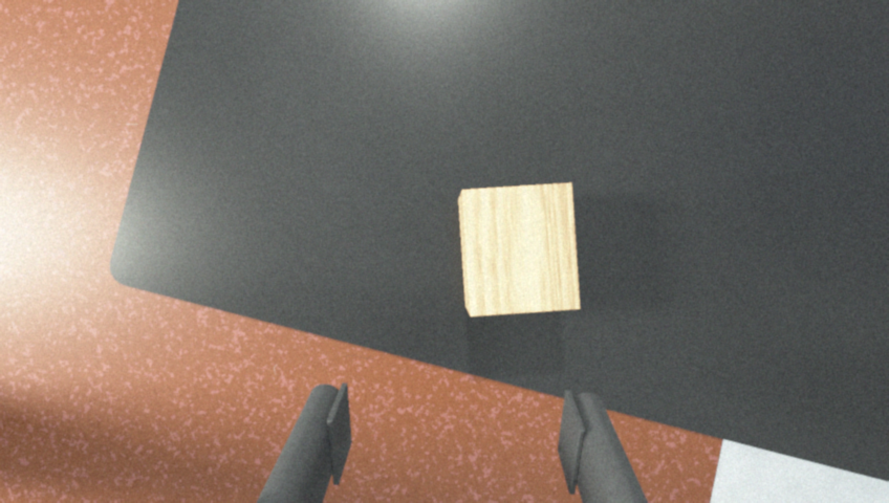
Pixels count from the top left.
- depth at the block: 23.1cm
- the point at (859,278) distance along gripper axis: 15.3cm
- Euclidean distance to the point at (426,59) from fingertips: 22.1cm
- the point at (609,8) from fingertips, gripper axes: 9.5cm to the right / 14.6cm up / 20.4cm forward
